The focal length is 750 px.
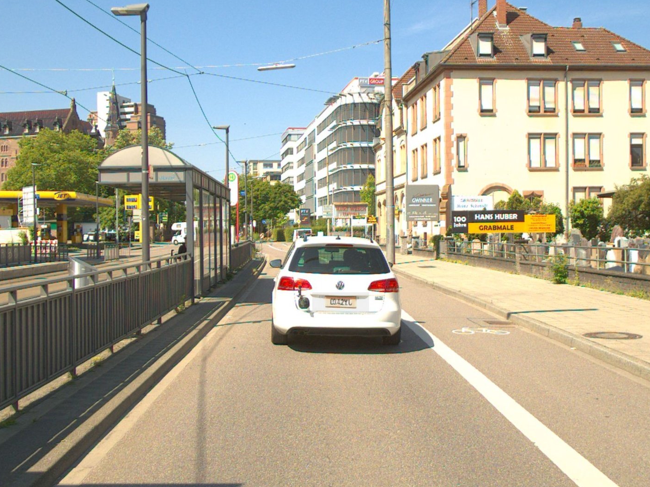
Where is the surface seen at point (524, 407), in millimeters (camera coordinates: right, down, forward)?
(1781, 1395, 6676)

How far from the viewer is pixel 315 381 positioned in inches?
305

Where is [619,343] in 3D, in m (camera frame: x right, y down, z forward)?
(3.79, 1.23, 9.61)

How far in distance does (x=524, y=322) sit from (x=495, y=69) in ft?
123

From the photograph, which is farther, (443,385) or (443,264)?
(443,264)

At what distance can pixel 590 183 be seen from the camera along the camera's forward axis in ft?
159

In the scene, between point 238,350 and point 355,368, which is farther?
point 238,350

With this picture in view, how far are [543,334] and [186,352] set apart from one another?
18.0ft

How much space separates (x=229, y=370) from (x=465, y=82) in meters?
42.3

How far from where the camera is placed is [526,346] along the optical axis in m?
10.2

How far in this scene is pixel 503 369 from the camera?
839 centimetres

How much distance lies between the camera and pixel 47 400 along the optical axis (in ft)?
20.8

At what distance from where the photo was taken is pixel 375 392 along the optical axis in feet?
23.8

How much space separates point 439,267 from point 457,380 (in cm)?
2179

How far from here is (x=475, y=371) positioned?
27.2 feet

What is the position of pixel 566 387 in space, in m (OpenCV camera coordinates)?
(2.43, 1.38, 7.51)

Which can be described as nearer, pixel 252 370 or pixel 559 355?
pixel 252 370

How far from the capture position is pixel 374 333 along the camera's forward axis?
348 inches

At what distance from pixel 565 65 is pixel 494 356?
4277 cm

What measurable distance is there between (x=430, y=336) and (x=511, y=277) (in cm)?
1142

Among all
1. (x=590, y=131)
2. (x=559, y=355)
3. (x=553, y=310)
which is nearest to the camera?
(x=559, y=355)

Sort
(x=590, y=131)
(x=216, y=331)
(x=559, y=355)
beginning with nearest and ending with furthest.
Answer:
(x=559, y=355), (x=216, y=331), (x=590, y=131)

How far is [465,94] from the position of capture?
47.7 metres
